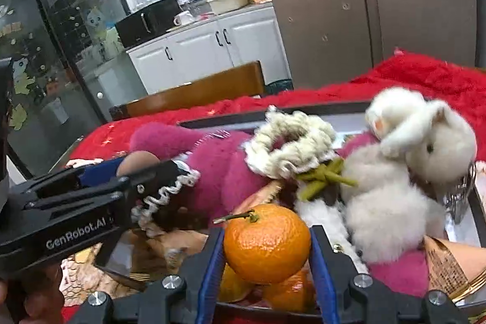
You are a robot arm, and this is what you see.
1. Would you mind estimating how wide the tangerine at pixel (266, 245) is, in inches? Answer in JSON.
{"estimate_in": 1.4}
